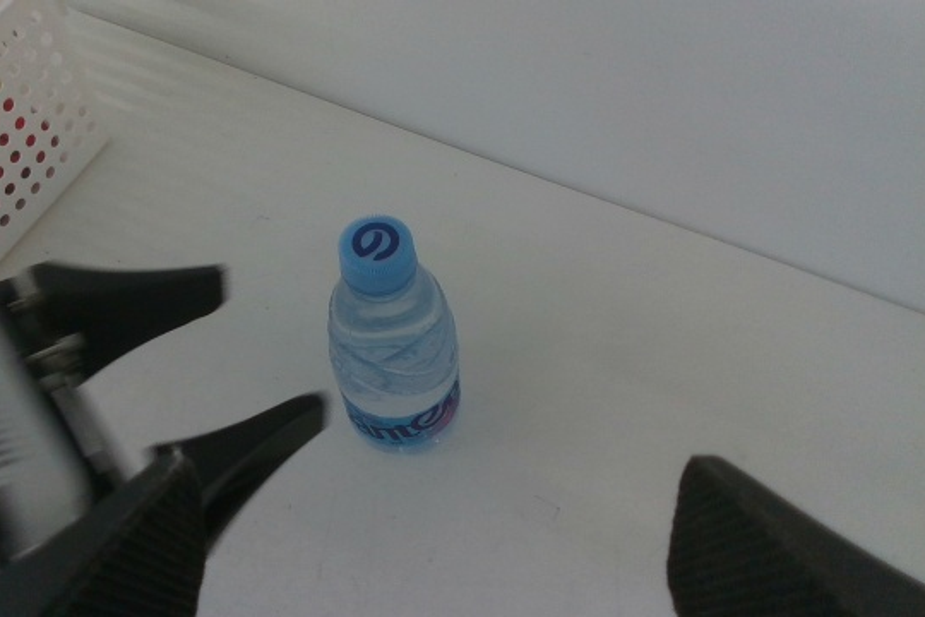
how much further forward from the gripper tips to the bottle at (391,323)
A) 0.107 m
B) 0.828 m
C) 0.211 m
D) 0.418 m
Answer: C)
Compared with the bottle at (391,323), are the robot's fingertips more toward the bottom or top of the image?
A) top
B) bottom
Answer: B)
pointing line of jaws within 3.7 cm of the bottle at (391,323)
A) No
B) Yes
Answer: A)
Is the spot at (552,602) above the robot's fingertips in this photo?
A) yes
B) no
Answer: B)
